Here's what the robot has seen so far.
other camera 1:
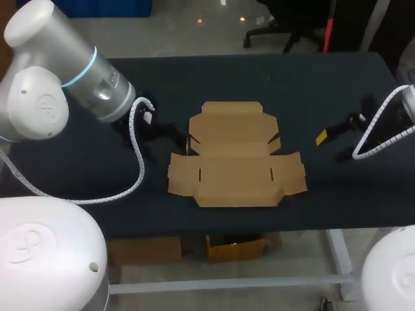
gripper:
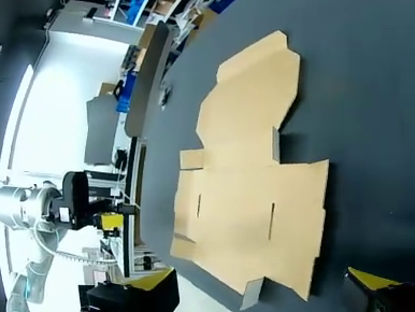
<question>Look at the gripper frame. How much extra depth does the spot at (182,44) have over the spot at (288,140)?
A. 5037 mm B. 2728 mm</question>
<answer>B</answer>
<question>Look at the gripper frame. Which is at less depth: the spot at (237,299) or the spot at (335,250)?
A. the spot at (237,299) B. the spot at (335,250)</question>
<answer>B</answer>
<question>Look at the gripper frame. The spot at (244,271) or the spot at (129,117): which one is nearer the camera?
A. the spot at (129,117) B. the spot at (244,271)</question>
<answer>B</answer>
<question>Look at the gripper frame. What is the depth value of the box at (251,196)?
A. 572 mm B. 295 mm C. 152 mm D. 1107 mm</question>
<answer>B</answer>
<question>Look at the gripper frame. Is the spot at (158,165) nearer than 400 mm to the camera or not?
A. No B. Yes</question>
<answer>A</answer>
